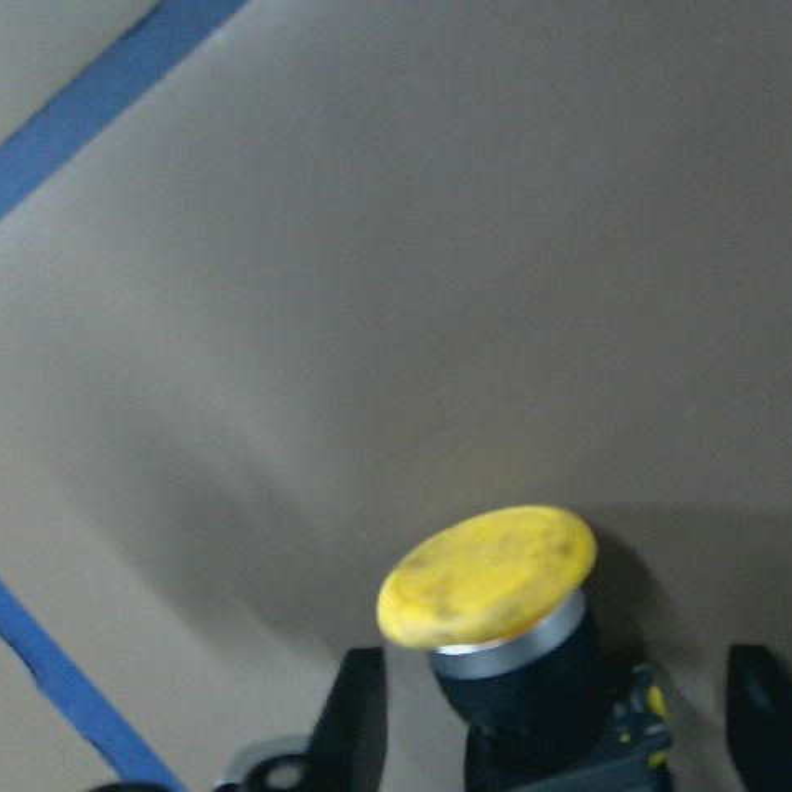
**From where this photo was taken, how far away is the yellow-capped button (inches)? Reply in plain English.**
From the lens, the yellow-capped button is about 5.1 inches away.

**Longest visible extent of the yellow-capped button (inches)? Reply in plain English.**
Physically, the yellow-capped button is about 1.5 inches in length.

